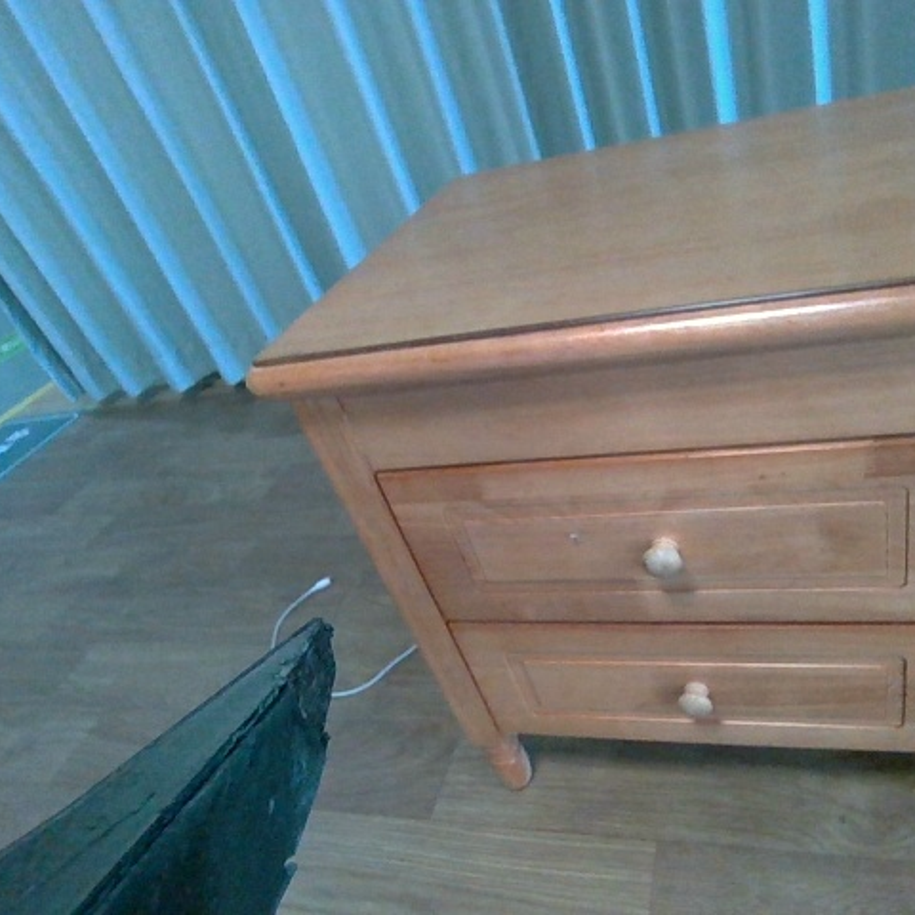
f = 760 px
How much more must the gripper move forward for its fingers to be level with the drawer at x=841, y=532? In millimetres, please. 301
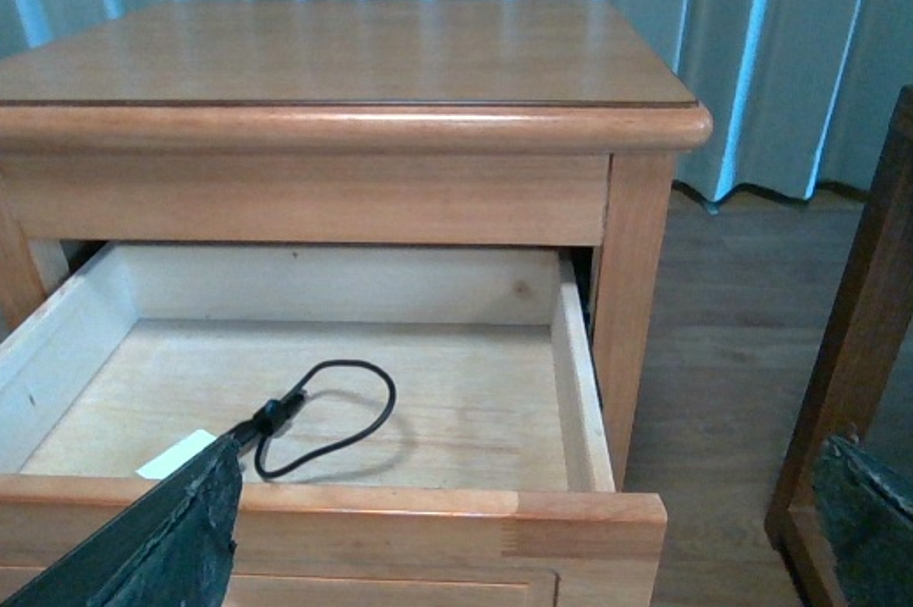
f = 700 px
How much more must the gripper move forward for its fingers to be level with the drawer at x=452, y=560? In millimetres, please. 109
